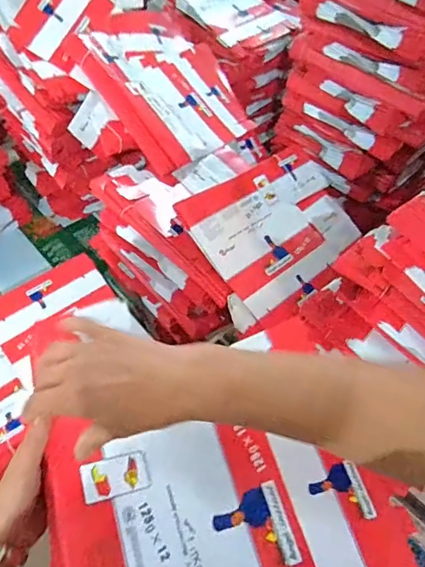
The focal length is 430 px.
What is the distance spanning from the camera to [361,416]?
10.26 inches

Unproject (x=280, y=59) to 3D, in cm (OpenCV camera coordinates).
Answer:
(20.0, -66.1, 127.8)

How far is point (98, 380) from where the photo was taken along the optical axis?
0.29 meters

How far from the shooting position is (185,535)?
39.5cm

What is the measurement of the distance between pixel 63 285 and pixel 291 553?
27.68 inches

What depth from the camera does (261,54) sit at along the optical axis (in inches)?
46.59

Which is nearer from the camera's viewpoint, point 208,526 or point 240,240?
point 208,526

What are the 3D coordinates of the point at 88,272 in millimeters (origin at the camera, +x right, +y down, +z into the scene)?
(-270, -25, 947)

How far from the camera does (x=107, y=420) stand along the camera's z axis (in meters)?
0.29

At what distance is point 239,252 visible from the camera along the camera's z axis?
0.81 meters

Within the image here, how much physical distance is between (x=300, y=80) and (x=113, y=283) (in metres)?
0.69

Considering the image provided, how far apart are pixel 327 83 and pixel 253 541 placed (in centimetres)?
95.2

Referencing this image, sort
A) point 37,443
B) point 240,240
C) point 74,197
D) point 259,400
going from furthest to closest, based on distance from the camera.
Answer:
point 74,197, point 240,240, point 37,443, point 259,400

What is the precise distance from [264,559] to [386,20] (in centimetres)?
93.7

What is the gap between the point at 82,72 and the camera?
0.94m

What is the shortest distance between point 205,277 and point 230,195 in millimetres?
177

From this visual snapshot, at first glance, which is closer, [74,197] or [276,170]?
[276,170]

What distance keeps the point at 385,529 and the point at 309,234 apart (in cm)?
58.5

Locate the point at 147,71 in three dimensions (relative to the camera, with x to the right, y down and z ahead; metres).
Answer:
(-0.151, -0.491, 1.002)

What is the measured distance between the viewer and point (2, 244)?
1.24 meters

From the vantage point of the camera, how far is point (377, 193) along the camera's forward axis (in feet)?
3.52

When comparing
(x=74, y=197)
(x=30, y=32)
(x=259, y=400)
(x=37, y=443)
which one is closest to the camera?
(x=259, y=400)

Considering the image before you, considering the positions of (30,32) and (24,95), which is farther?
(24,95)
